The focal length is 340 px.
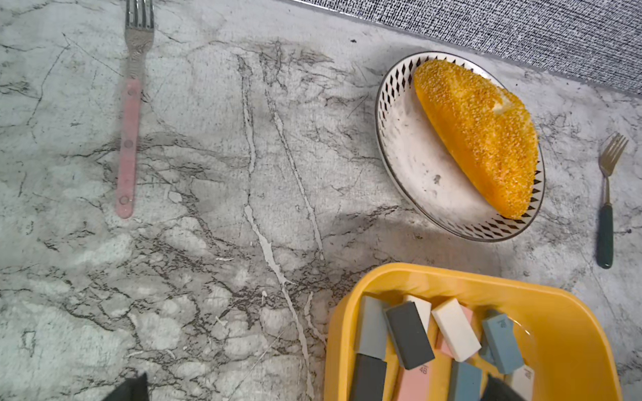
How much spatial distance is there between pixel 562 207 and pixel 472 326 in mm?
203

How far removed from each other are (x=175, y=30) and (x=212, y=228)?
18.6cm

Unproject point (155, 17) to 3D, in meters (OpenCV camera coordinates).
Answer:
(-0.157, -0.162, 0.315)

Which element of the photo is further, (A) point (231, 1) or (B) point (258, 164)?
(A) point (231, 1)

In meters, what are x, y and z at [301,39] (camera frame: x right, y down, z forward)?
(-0.021, -0.163, 0.368)

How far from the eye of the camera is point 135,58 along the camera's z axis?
0.975ft

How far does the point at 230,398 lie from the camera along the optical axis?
0.241m

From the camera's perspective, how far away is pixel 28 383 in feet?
0.675

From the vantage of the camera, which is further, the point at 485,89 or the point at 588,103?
the point at 588,103

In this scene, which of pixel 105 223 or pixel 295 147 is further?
pixel 295 147

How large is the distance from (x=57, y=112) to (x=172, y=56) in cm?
10.5

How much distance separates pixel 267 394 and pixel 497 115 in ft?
0.979

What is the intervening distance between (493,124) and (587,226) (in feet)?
0.699

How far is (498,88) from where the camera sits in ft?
1.106

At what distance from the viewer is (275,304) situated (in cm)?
27.2

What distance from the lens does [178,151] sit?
284mm

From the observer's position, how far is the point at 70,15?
289mm

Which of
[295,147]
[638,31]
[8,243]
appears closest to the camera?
[8,243]

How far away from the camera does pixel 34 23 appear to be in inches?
10.89

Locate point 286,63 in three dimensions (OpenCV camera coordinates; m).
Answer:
(-0.036, -0.132, 0.351)

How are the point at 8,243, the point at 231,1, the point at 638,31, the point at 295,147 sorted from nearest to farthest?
the point at 8,243 → the point at 295,147 → the point at 231,1 → the point at 638,31

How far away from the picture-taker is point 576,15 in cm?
45.7

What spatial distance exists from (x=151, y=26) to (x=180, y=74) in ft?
0.169
